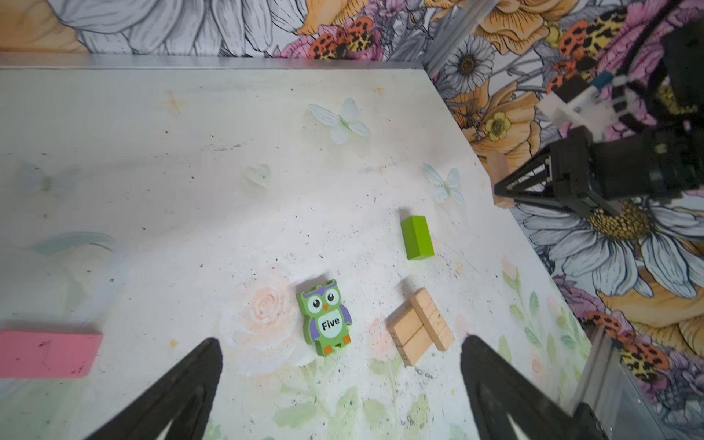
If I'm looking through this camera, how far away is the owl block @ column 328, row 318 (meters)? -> Approximately 0.284 m.
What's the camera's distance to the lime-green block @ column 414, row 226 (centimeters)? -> Approximately 38.2 cm.
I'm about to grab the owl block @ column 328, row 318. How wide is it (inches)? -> Approximately 2.1 in.
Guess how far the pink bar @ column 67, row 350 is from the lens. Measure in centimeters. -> Approximately 19.2 cm.
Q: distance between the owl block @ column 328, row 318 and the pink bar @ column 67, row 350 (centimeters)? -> Approximately 21.8 cm.
